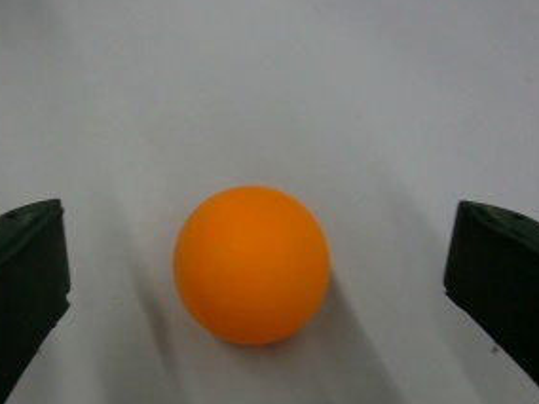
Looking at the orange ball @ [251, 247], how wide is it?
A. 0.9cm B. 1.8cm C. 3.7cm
C
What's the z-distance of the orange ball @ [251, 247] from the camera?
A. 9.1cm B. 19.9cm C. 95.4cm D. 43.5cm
A
